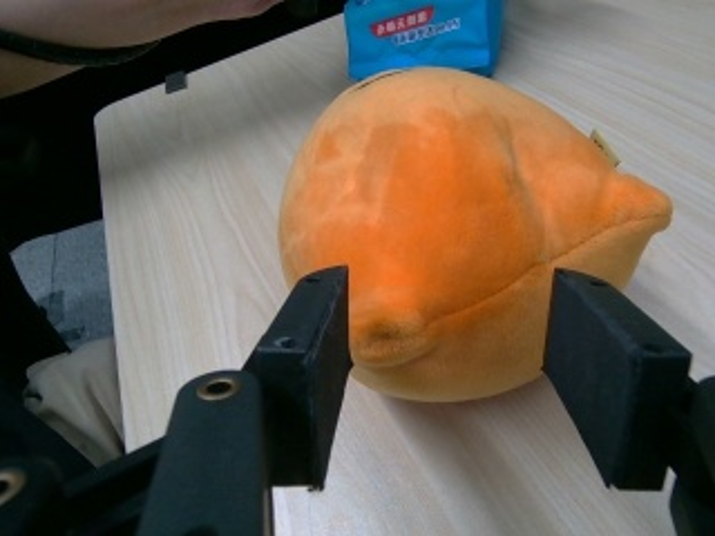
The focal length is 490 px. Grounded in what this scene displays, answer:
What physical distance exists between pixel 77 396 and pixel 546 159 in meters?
0.357

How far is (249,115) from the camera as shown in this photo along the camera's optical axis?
420mm

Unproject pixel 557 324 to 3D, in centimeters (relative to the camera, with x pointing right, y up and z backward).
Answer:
(4.0, -1.1, -9.5)

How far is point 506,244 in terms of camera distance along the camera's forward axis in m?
0.127

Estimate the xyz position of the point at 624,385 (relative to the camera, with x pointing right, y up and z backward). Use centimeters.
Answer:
(4.0, -1.7, -6.9)

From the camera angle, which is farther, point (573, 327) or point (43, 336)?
point (43, 336)

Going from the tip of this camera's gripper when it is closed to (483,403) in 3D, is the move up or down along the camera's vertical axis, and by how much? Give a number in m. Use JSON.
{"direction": "down", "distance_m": 0.045}

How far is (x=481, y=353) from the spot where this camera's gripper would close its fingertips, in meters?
0.028

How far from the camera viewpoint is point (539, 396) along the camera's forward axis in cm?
18.4

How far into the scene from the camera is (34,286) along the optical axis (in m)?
1.583

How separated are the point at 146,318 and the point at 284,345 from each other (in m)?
0.226

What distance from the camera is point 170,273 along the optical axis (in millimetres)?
296

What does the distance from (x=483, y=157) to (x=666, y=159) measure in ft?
0.660

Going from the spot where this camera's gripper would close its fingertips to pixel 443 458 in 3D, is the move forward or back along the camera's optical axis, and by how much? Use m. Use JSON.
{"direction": "forward", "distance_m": 0.067}

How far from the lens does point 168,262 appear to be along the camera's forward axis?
0.999ft

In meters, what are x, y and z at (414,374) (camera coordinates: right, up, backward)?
(0.016, -0.030, -0.135)

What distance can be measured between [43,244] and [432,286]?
1.968 m

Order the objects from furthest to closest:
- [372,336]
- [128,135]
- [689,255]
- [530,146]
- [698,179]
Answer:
[128,135] → [698,179] → [689,255] → [530,146] → [372,336]

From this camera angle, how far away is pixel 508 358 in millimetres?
135

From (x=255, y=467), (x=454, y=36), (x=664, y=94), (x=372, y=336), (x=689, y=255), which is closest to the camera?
(x=255, y=467)

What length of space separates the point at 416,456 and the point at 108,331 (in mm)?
1367

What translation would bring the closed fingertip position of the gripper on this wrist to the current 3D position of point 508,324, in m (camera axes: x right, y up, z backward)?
(0.021, -0.006, -0.014)

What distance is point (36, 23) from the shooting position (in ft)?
1.033

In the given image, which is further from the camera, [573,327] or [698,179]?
[698,179]

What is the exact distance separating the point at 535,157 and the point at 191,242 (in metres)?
0.238

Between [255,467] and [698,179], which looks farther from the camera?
[698,179]

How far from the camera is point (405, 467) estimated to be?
0.590 ft
